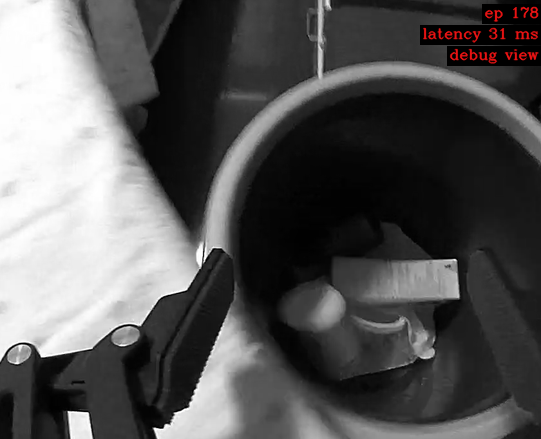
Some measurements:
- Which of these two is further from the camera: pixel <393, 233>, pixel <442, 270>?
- pixel <393, 233>
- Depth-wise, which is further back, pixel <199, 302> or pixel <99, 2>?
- pixel <99, 2>
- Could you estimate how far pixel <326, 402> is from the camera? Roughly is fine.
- about 17 cm
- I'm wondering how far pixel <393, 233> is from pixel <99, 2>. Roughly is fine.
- about 40 cm
